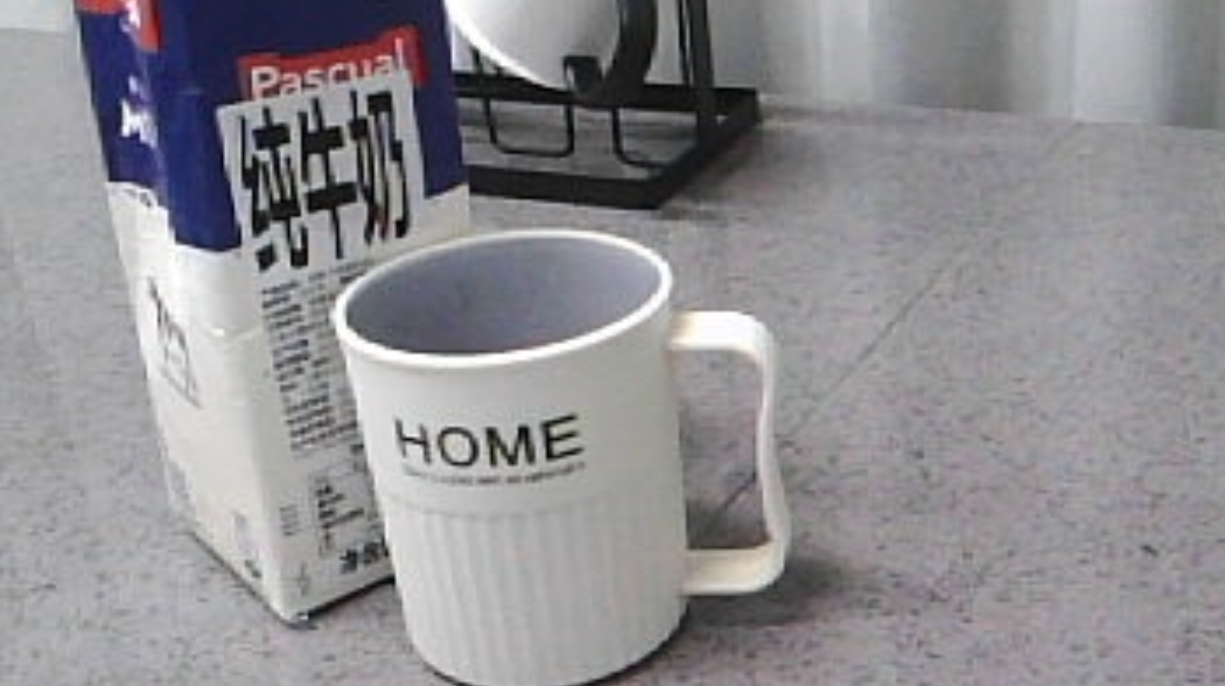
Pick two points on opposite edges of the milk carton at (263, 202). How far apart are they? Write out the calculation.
True size ≈ 9.1 cm
Endpoints: (114, 219), (462, 180)
Size in the image = √((462 − 114)² + (219 − 180)²) = 350 px
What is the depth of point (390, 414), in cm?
40.3
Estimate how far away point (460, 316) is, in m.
0.453
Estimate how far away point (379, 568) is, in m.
0.483
